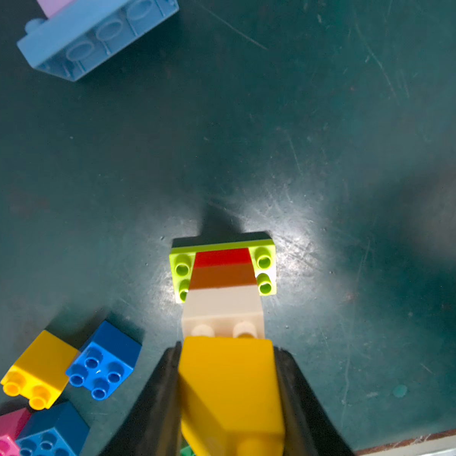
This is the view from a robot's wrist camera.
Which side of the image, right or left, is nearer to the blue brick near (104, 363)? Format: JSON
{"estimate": "left"}

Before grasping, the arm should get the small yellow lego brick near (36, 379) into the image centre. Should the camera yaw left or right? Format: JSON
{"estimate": "left"}

